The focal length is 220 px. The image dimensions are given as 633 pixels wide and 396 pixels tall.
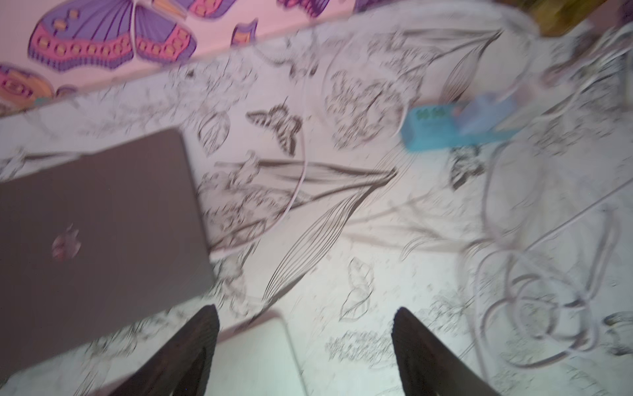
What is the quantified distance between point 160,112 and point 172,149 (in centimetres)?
7.5

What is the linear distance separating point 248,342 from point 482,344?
258 mm

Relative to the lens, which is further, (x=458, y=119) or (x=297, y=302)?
(x=458, y=119)

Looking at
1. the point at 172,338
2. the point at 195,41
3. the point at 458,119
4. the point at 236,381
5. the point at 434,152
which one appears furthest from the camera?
the point at 195,41

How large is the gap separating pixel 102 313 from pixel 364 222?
0.31 metres

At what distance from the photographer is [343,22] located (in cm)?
39.2

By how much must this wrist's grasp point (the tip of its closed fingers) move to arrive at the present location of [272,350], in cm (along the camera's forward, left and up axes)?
(13.7, 3.6, -10.3)

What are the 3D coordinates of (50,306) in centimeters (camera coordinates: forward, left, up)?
(24.1, 27.9, -11.5)

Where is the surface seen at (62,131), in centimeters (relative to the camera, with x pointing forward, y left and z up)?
(32.0, 35.5, 8.5)

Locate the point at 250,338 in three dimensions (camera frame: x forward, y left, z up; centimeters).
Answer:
(23.5, 6.0, -14.3)

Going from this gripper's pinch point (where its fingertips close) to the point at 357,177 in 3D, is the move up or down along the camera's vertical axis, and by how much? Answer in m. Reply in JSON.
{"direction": "up", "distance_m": 0.071}

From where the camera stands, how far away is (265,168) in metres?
0.31

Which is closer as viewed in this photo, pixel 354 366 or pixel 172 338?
pixel 172 338

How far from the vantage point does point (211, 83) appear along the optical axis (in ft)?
1.14

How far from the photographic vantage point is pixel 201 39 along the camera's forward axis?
369 mm

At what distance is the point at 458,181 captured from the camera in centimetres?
30.5

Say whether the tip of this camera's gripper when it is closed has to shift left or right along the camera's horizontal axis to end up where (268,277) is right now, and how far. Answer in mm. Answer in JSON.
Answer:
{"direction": "left", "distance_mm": 46}

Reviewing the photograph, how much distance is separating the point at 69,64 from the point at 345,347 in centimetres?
52.9

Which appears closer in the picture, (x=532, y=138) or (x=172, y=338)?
(x=172, y=338)

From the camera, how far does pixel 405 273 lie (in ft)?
0.88

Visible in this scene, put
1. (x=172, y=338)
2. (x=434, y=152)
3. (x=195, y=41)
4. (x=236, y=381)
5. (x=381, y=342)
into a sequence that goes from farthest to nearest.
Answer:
(x=195, y=41)
(x=434, y=152)
(x=381, y=342)
(x=236, y=381)
(x=172, y=338)

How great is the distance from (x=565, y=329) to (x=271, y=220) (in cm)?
36.0

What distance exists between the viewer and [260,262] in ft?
0.88

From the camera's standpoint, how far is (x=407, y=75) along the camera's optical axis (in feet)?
1.18

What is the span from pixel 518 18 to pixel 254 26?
0.47 metres

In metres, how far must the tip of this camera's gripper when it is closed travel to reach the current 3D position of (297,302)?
0.17

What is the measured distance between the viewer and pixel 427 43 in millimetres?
381
